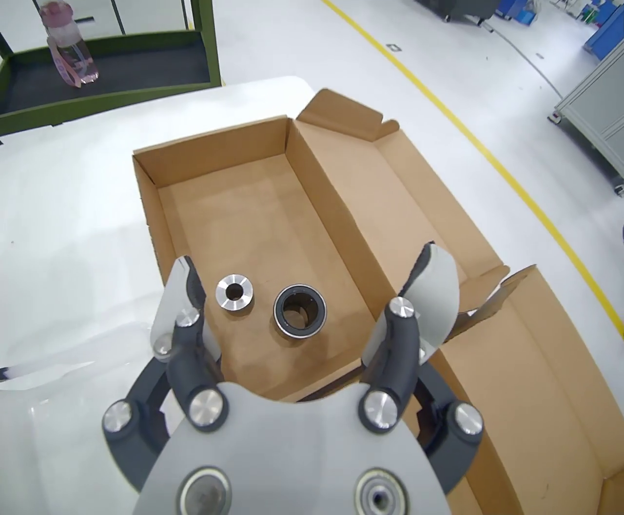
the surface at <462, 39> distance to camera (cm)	215.6
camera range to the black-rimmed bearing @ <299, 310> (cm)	27.5
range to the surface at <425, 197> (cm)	40.6
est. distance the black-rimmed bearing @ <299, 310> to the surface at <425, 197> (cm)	30.4
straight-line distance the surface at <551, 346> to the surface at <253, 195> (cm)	48.4
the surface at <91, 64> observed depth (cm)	64.0
